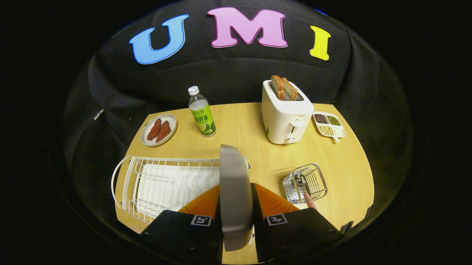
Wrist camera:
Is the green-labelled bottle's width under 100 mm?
Yep
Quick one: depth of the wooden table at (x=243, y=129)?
461 mm
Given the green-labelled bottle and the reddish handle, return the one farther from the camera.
The green-labelled bottle
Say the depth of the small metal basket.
280 mm
